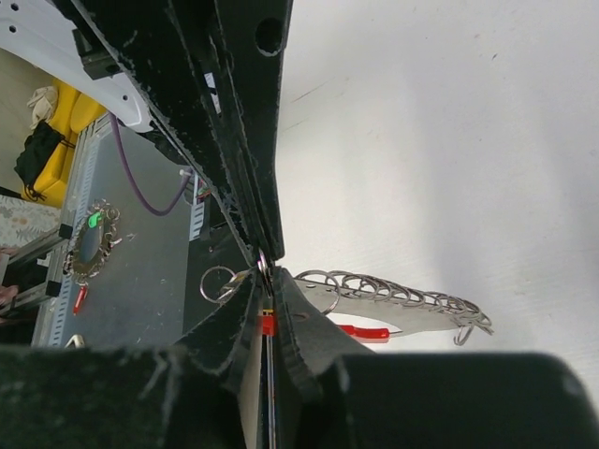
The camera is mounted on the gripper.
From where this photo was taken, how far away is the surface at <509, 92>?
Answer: About 37.8 cm.
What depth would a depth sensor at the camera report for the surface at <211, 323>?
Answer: About 9.1 cm.
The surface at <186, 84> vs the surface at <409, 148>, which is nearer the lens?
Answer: The surface at <186, 84>.
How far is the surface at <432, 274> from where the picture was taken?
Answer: About 35.9 cm.
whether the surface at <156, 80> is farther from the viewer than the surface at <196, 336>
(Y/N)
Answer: Y.
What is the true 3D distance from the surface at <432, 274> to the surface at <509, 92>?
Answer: About 18.0 cm.
